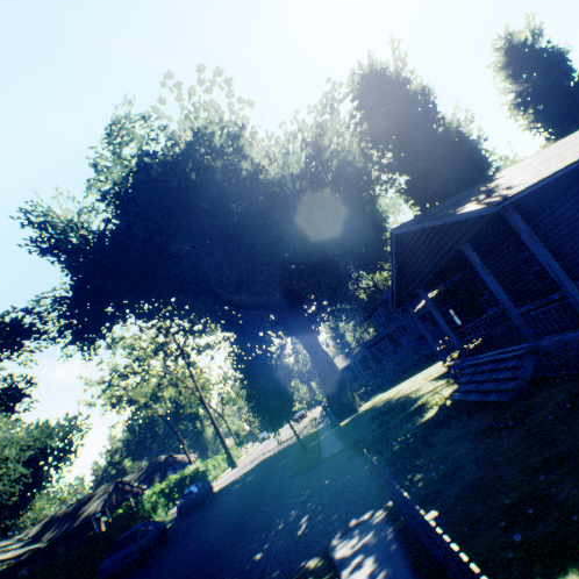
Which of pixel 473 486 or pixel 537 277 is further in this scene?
pixel 537 277

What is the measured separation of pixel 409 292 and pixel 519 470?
11042 mm

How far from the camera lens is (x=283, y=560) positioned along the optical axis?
8753 millimetres

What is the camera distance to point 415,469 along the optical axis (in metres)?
9.54

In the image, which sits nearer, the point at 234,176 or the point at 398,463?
the point at 398,463

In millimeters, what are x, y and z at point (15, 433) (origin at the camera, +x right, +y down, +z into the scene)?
(-29348, 15377, 42941)

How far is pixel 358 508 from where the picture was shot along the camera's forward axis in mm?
9132

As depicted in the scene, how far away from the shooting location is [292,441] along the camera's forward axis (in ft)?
127

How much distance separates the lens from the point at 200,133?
27.9 metres

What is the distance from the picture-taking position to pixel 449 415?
40.7 ft

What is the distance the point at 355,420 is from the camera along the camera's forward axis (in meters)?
26.1

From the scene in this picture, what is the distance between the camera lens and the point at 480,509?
5.93 meters

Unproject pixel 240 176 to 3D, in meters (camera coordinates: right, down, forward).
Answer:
(-3.55, -8.41, 27.51)

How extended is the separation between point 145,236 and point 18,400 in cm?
1425

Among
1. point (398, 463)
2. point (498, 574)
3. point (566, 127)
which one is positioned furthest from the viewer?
point (566, 127)

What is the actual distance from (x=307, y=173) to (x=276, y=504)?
62.3 ft

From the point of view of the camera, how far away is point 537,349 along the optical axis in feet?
33.4

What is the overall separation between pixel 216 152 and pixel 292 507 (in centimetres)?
2398

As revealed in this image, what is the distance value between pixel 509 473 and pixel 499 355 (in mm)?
6363

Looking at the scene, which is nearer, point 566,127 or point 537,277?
point 537,277

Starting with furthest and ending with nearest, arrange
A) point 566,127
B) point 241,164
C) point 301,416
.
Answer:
point 301,416 > point 241,164 > point 566,127

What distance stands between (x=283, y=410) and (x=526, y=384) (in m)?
16.5

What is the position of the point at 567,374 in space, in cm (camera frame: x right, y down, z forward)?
(733, 223, 932)
